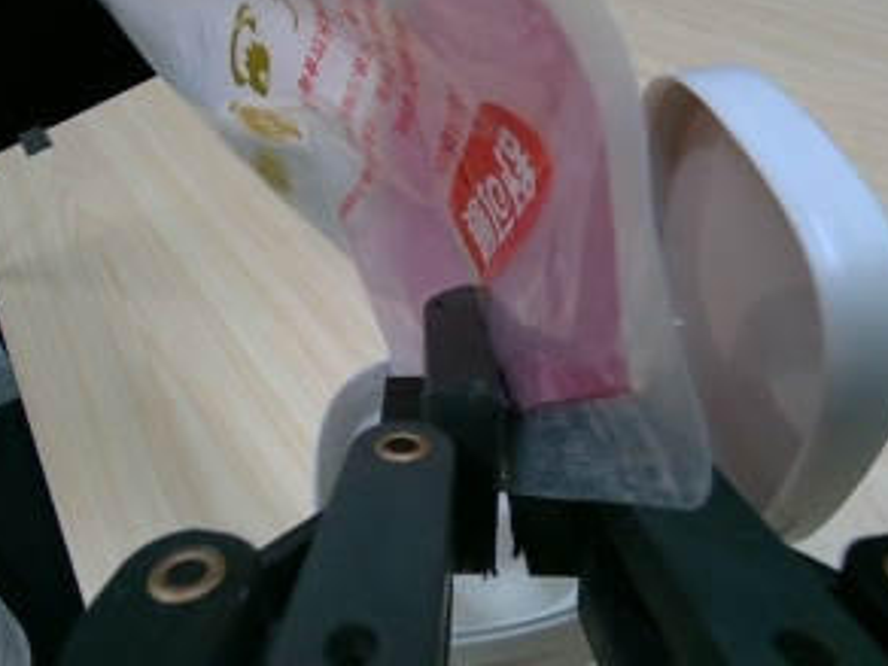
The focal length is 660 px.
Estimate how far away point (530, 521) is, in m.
0.080
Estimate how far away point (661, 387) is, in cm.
6.6
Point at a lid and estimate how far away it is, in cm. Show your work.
Position in the image: (792, 287)
Opposite edges: (743, 68), (839, 502)
Size in pixels = sqrt((839 - 743)**2 + (502 - 68)**2) = 444 px
Physical size ~ 6.7 cm
Depth = focal length * physical size / size in pixels = 660 * 6.7 / 444 = 10.0 cm
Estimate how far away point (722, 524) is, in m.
0.063
